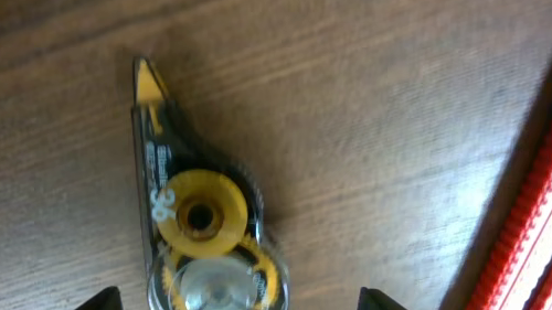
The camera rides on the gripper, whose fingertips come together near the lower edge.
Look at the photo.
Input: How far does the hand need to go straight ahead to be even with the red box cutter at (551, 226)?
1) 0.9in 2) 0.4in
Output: 1) 0.9in
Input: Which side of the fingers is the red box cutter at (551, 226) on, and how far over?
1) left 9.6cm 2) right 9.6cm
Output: 2) right 9.6cm
